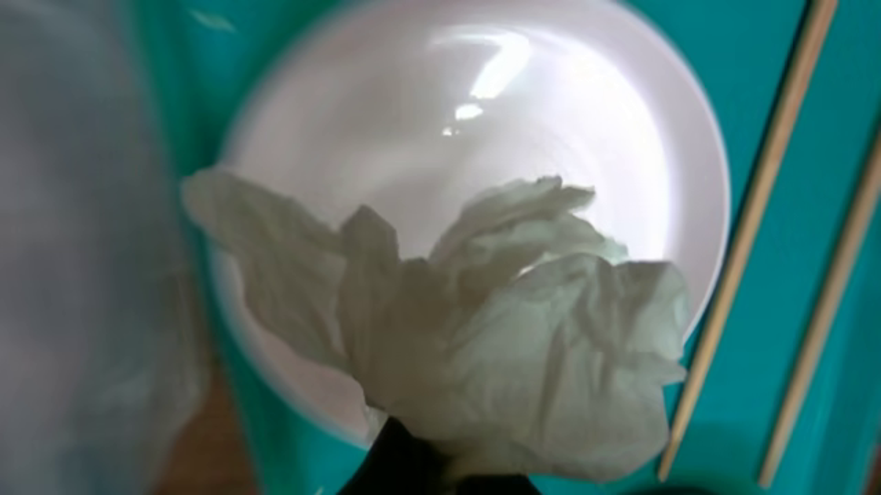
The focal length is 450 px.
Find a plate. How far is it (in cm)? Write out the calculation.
Location: (450, 96)
Edges: (278, 66), (728, 188)
Size in the image = √((728 − 278)² + (188 − 66)²) = 466 px
Physical size ≈ 16.9 cm
Distance = focal length × physical size / size in the image = 450 × 16.9 / 466 = 16.3 cm
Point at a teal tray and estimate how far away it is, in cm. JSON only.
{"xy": [212, 40], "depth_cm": 14.7}
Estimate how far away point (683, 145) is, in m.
0.16
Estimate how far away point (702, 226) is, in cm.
17.7
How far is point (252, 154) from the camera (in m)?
0.16
